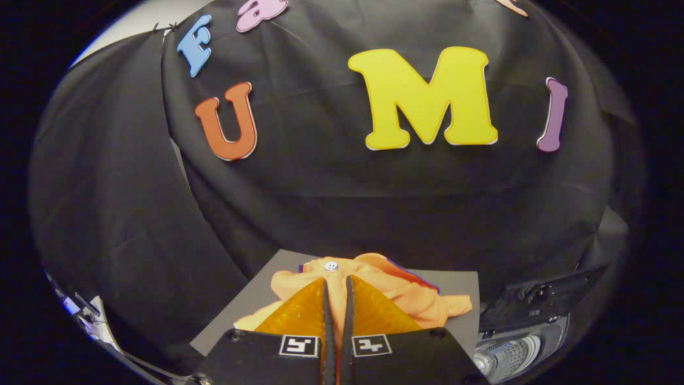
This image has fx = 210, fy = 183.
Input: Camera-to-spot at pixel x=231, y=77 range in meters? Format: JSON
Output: {"answer_m": 0.544}
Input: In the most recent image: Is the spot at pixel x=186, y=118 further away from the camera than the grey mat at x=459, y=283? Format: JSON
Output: {"answer": true}
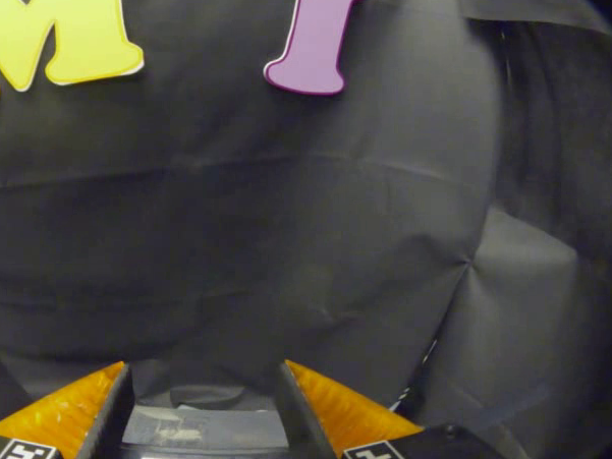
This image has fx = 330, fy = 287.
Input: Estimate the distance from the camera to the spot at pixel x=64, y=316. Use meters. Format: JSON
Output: {"answer_m": 0.597}
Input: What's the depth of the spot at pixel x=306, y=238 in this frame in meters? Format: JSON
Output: {"answer_m": 0.657}
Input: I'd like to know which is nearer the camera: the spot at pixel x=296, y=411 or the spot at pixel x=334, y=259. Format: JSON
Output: {"answer": "spot at pixel x=296, y=411"}
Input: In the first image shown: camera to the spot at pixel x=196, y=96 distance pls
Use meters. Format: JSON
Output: {"answer_m": 0.618}
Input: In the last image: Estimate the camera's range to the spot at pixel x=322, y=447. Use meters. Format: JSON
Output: {"answer_m": 0.078}
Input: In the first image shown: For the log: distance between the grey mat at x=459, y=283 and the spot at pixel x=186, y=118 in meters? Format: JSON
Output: {"answer_m": 1.092}
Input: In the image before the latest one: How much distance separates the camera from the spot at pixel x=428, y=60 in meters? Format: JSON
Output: {"answer_m": 0.377}
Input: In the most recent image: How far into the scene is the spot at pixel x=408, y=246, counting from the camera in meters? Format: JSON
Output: {"answer_m": 0.603}
